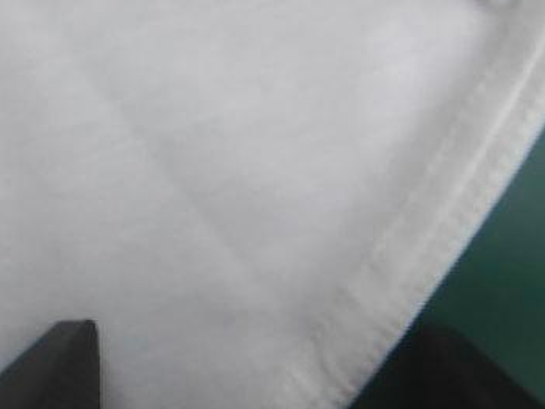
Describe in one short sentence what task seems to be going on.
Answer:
A piece of white fabric seems to be being handled.
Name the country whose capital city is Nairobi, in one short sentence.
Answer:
Nairobi is the capital of Kenya.
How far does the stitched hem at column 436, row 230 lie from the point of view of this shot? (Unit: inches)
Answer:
4.5 in
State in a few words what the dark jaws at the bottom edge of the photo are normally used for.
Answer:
Gripping and holding things
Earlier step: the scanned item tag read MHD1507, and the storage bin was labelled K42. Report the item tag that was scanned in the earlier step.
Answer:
MHD1507
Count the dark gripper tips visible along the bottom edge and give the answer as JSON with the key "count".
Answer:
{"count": 2}
